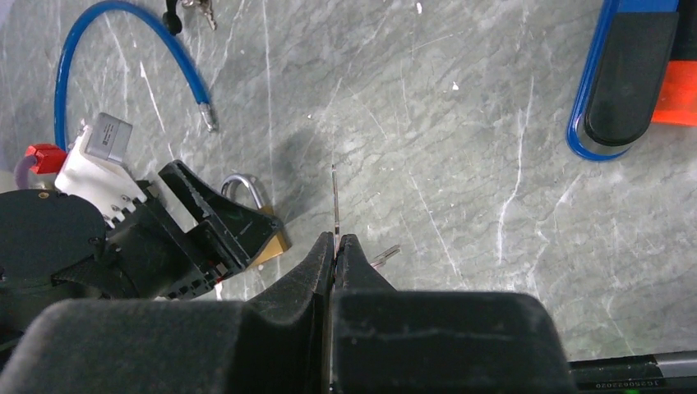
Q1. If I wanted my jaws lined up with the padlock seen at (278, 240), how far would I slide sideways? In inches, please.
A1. 2.8 to the left

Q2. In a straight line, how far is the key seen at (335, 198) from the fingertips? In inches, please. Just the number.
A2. 6.9

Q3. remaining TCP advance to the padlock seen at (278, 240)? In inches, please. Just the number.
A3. 4.5

